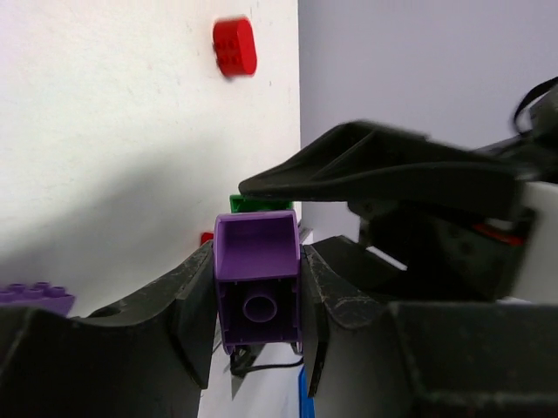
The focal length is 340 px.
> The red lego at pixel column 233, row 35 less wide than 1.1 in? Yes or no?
No
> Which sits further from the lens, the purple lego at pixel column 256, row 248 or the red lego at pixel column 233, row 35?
red lego
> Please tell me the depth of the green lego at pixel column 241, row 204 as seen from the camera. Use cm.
18.0
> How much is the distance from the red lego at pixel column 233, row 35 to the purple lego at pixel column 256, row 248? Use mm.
309
